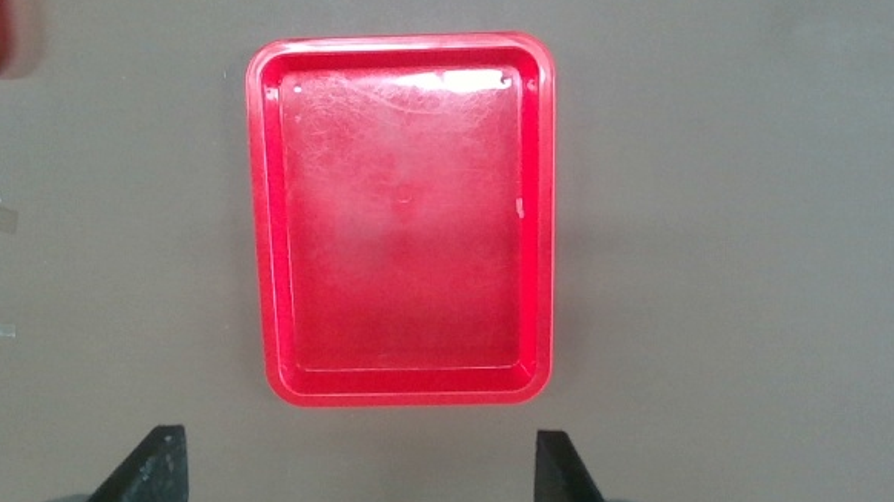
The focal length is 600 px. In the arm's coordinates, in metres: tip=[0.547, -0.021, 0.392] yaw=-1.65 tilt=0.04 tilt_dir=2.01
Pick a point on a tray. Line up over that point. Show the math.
Tray: pixel (403, 224)
Spot straight below the gripper: (405, 232)
Gap right in the picture: about -0.003 m
Gap up in the picture: about 0.008 m
Picture right, in the arm's axes = (cos(yaw), sin(yaw)) = (cos(-1.65), sin(-1.65)) = (-0.079, -0.997)
Picture up, in the arm's axes = (-sin(yaw), cos(yaw)) = (0.997, -0.079)
Move = gap right * picture right + gap up * picture up = -0.003 * (-0.079, -0.997) + 0.008 * (0.997, -0.079) = (0.008, 0.002) m
Target = tip + move = (0.547, -0.021) + (0.008, 0.002) = (0.555, -0.019) m
Length of the move = sqrt(0.008^2 + 0.002^2) = 0.008 m
Lined up to begin with (within 0.02 m)? 0.008 < 0.02, so yes
